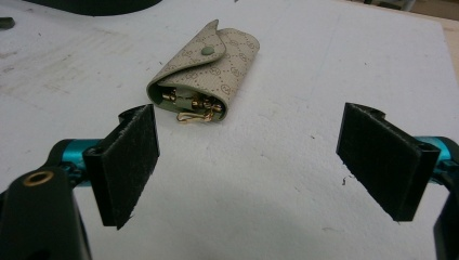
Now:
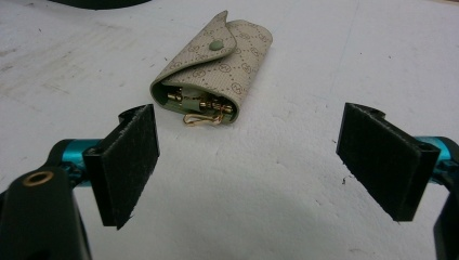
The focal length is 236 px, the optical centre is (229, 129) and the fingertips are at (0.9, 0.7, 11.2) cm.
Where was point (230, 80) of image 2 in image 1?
[219, 82]
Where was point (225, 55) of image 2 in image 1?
[215, 60]
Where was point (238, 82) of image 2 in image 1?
[227, 84]
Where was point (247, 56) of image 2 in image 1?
[235, 61]
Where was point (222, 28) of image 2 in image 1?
[213, 35]
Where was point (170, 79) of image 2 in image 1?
[165, 80]
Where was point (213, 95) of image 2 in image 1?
[204, 95]
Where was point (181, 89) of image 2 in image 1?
[175, 90]
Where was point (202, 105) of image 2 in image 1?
[194, 104]
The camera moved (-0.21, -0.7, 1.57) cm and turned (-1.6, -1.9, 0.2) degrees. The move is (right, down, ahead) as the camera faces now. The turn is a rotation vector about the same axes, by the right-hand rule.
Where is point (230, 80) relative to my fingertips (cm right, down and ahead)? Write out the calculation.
In image 1: (219, 82)
Lens distortion: small
Without the rotation = (219, 82) rotated by (1.6, 1.9, -0.2) degrees = (227, 75)
Shift in y = 75 − 80 = -5 px, too small to triangulate
Depth by eye ≈ 15.5 cm
Right of the camera = (x − centre x) × depth ÷ focal length = (230 − 229) × 15.5 ÷ 236 = 0.1 cm
Down from the camera = (y − centre y) × depth ÷ focal length = (80 − 129) × 15.5 ÷ 236 = -3.2 cm
From the fingertips = (right, down, depth) − fingertips = (0.1, -3.2, 15.5) − (0.9, 0.7, 11.2) = (-0.8, -3.9, 4.3) cm
If I closed now, would that point be between the fingertips? no
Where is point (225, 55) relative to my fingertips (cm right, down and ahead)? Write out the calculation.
In image 1: (215, 60)
Lens distortion: small
Without the rotation = (215, 60) rotated by (1.6, 1.9, -0.2) degrees = (223, 53)
Shift in x = 223 − 225 = -2 px, too small to triangulate
Depth by eye ≈ 16.0 cm
Right of the camera = (x − centre x) × depth ÷ focal length = (225 − 229) × 16.0 ÷ 236 = -0.3 cm
Down from the camera = (y − centre y) × depth ÷ focal length = (55 − 129) × 16.0 ÷ 236 = -5.0 cm
From the fingertips = (right, down, depth) − fingertips = (-0.3, -5.0, 16.0) − (0.9, 0.7, 11.2) = (-1.2, -5.7, 4.8) cm
If I closed now, would that point be between the fingertips? no
